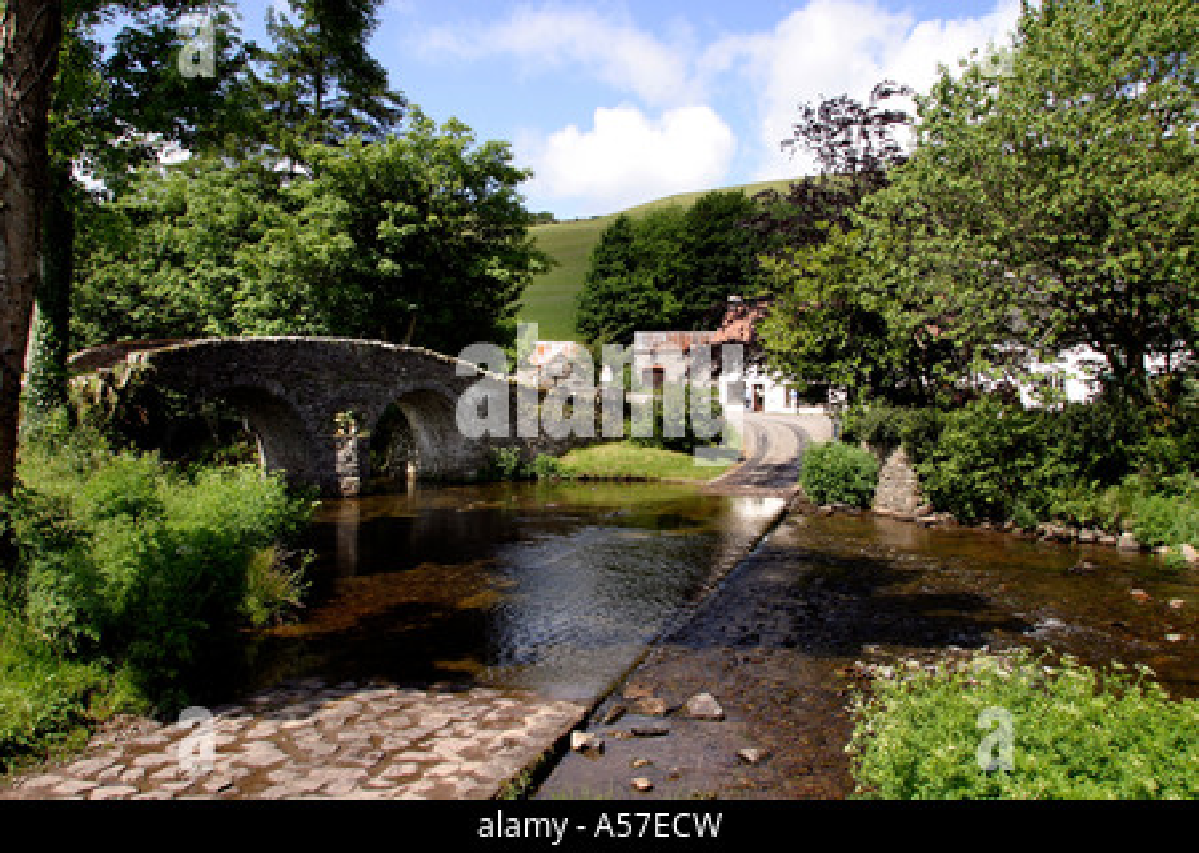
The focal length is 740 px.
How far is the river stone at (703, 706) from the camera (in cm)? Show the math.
Edge pixels: (683, 708), (724, 712)
True size ≈ 37.7 cm
Size in pixels = √((724 - 683)² + (712 - 708)²) = 41 px
Distance from the camera = focal length · true size / size in pixels = 740 · 37.7 / 41 = 680.4 cm
